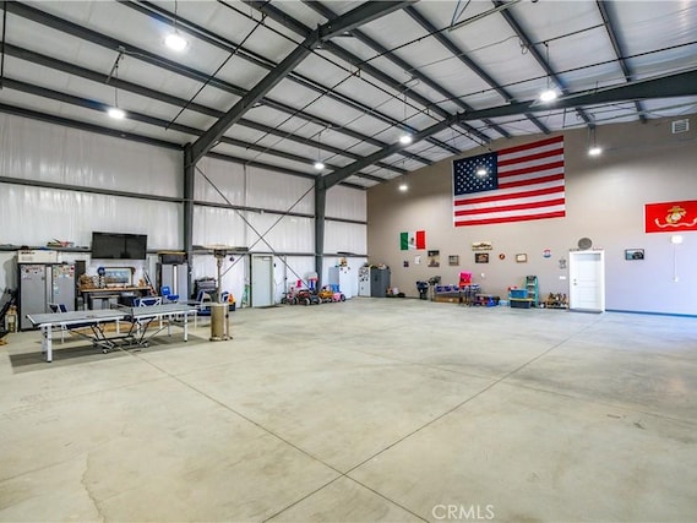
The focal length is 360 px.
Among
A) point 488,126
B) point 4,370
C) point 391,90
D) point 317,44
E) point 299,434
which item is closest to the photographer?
point 299,434

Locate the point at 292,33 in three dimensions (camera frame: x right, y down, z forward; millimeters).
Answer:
(-1098, -4504, 7093)

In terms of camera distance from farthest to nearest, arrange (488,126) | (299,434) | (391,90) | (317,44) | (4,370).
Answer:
(488,126) > (391,90) > (317,44) > (4,370) > (299,434)

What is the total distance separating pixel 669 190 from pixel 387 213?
10.0 meters

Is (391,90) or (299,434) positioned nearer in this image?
(299,434)

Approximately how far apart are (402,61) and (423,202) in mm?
7887

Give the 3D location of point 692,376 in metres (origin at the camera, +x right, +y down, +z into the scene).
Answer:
(4.54, 1.52, 4.48)

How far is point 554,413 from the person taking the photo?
11.3 feet

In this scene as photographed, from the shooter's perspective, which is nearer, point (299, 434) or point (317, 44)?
point (299, 434)

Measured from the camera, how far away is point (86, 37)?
6578mm

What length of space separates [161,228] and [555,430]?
37.0 ft

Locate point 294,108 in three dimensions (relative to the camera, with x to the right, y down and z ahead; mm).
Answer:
(-1478, -4262, 9984)

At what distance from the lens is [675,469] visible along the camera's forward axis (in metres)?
2.45

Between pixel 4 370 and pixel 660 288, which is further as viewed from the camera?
pixel 660 288

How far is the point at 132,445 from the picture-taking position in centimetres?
302

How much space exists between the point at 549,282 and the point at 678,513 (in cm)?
1083

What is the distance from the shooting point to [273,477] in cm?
251

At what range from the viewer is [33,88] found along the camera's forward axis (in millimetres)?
8055

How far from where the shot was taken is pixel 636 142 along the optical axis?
32.7ft

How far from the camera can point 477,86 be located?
8.95 meters

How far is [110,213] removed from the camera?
33.5 feet

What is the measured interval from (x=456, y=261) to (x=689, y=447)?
458 inches

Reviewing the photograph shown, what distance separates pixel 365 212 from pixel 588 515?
52.2 feet
